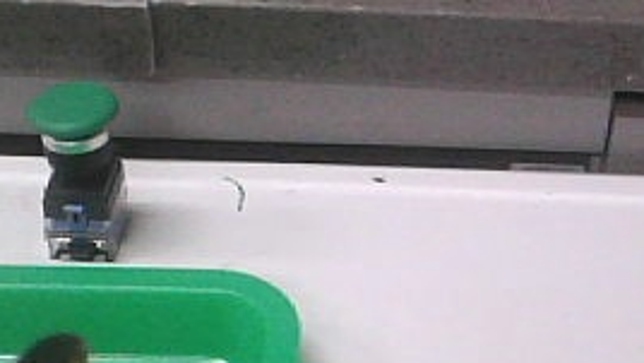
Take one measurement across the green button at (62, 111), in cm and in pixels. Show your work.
True size: about 3.7 cm
Edges: (27, 111), (116, 111)
Apparent size = 116 - 27 = 89 px
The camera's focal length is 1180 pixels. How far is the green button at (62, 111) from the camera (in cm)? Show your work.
Depth = focal length * true size / apparent size = 1180 * 3.7 / 89 = 49.1 cm
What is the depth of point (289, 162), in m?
0.610
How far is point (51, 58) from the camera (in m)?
0.563
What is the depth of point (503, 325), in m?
0.514
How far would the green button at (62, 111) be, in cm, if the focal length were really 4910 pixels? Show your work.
Depth = focal length * true size / apparent size = 4910 * 3.7 / 89 = 204.1 cm
